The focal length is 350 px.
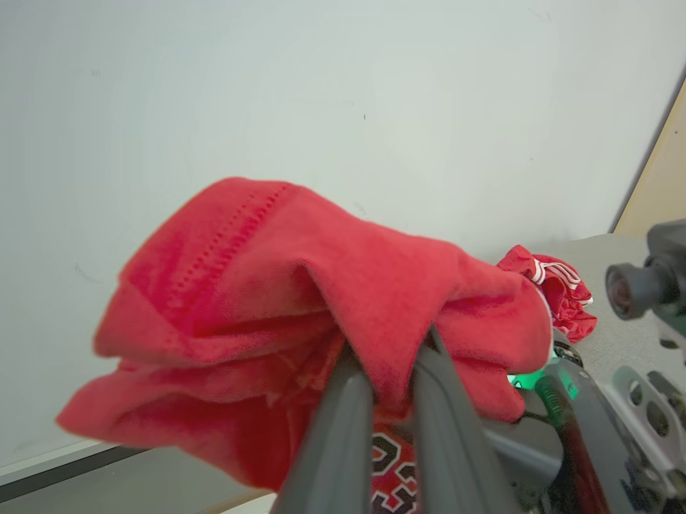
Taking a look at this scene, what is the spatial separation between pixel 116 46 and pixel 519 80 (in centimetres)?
73.5

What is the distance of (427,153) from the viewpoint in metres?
0.700

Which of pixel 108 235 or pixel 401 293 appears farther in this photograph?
pixel 108 235

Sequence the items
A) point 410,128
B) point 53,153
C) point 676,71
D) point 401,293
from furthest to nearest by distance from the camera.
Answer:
1. point 676,71
2. point 410,128
3. point 53,153
4. point 401,293

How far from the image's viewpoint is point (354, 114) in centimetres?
58.1

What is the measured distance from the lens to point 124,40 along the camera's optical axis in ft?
1.318

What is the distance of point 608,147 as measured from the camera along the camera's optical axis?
43.54 inches

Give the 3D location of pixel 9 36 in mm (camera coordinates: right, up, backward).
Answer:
(-322, 213, -355)

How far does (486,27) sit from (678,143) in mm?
1092

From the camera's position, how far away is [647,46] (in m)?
0.956

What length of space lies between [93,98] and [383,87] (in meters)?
0.400

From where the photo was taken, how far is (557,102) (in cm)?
83.8

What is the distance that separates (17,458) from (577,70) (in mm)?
1356

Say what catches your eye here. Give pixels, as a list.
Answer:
- red garment (283, 285)

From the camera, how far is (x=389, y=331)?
78 millimetres

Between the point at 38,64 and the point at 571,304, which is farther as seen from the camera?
the point at 571,304

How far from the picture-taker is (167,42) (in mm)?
421

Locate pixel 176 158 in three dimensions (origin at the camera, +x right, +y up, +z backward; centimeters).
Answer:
(-21.4, 12.8, -47.7)
